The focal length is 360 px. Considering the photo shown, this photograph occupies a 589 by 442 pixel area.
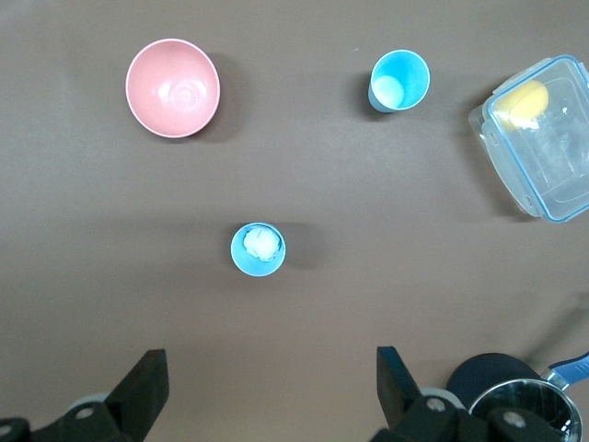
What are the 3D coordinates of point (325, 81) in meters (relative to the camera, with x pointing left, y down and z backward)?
(-0.044, -0.217, -0.546)

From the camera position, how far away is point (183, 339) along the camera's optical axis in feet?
1.98

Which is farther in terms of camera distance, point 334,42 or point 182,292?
point 182,292

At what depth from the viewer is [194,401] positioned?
0.62 meters

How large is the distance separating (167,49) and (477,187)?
0.51 m

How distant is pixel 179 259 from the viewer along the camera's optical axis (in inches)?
23.12

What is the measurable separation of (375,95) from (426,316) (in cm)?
36.1

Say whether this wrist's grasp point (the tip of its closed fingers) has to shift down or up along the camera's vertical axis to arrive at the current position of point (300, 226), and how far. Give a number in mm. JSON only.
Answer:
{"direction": "up", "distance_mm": 54}

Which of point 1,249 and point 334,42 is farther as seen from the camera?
point 1,249

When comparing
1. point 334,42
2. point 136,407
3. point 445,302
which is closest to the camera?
point 136,407

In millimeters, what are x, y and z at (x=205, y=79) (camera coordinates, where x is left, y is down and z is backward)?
(136, -213, -529)

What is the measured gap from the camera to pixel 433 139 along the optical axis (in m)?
0.55

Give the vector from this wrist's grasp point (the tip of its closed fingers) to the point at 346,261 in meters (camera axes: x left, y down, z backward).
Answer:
(-0.091, 0.003, -0.416)

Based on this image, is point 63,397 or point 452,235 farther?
point 63,397

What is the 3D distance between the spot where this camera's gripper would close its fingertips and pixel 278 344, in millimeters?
462

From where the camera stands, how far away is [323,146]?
55.8cm

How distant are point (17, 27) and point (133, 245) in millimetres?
379

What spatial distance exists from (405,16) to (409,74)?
0.10 m

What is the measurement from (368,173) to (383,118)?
0.09 meters

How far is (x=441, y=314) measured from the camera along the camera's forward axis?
0.59m

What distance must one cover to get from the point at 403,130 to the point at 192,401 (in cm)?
57.7

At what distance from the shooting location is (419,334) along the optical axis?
1.943 ft

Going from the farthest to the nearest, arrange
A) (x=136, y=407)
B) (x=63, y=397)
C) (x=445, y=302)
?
1. (x=63, y=397)
2. (x=445, y=302)
3. (x=136, y=407)

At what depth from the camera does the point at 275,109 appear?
0.55m

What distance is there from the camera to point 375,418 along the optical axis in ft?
2.01

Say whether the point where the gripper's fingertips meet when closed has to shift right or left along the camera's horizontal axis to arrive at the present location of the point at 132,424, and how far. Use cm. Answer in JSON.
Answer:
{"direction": "left", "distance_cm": 4.4}

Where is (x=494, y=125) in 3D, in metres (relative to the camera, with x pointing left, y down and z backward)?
(-0.272, -0.133, -0.485)
